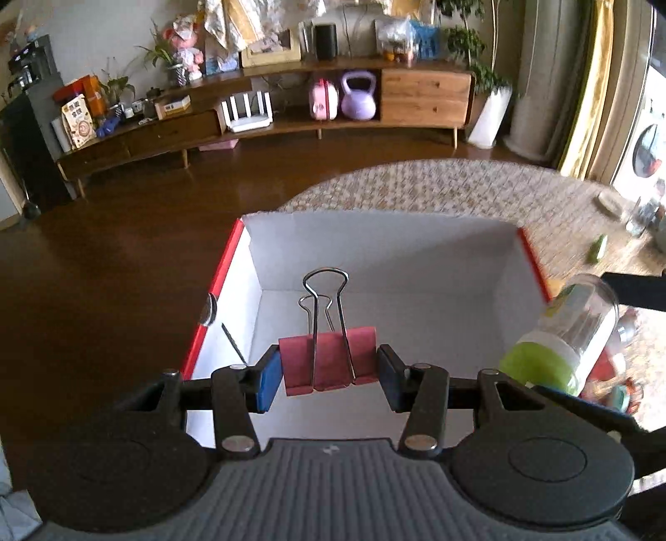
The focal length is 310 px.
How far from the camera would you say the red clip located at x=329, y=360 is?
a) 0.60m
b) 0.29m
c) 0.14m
c
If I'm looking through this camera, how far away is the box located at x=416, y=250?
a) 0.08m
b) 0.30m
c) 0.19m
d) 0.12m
b
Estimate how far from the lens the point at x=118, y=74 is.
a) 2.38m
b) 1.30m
b
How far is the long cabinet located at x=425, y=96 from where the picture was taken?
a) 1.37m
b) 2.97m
a
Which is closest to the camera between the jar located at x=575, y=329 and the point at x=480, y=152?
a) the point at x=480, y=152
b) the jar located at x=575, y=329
b
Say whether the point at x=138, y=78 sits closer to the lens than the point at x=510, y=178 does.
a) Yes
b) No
b
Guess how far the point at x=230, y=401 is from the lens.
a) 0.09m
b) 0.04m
a
